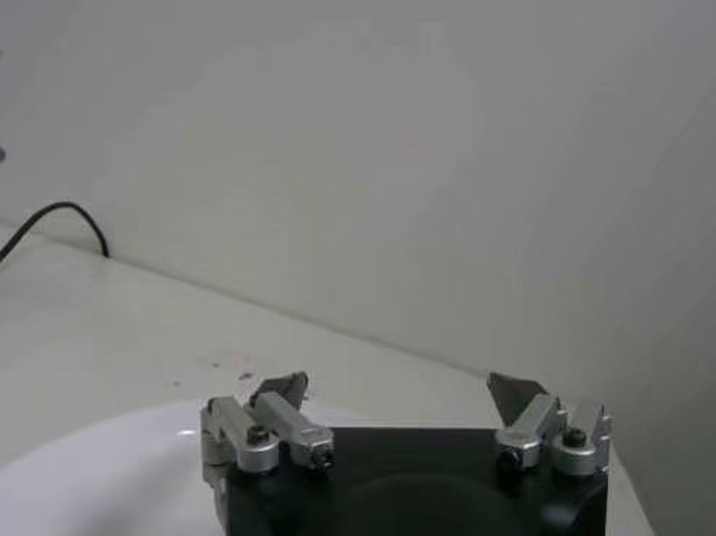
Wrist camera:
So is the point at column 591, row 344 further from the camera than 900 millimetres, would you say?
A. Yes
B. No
B.
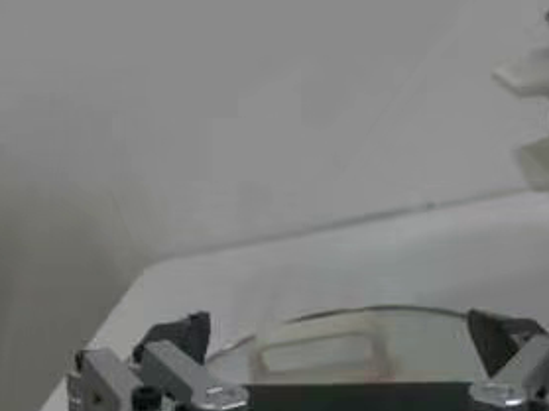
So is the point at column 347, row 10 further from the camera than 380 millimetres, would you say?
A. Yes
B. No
A.
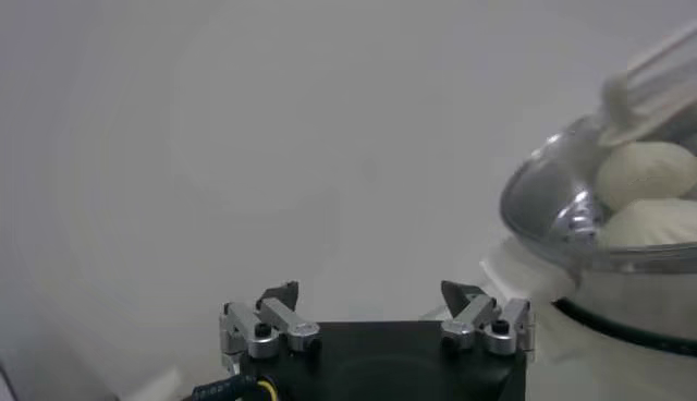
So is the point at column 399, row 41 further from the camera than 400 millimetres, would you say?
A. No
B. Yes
B.
